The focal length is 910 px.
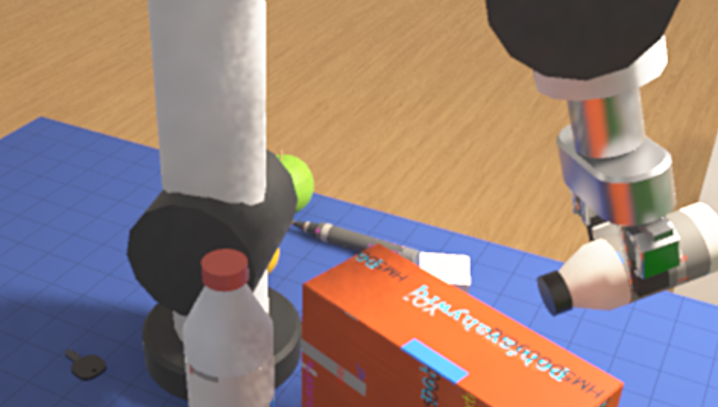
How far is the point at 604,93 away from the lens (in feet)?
1.791

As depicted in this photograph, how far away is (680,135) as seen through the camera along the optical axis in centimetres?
280.9

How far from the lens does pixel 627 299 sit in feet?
2.079

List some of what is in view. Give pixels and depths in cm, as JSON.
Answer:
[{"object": "key", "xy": [85, 365], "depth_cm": 75.7}, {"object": "box", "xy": [436, 406], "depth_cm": 46.4}, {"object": "bottle", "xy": [229, 375], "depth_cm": 60.1}]

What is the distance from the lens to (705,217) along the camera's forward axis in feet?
2.088

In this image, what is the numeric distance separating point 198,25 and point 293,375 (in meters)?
0.318

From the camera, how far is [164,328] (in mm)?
754

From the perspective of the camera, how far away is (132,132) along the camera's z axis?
8.900ft

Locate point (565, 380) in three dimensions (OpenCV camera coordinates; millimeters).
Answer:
(101, 87, 452)

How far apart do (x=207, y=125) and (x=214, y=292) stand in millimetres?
118

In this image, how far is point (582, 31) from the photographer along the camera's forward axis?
51.2cm

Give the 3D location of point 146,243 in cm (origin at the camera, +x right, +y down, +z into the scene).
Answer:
(-15.7, 3.0, 66.7)

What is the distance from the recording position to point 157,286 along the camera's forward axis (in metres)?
0.686
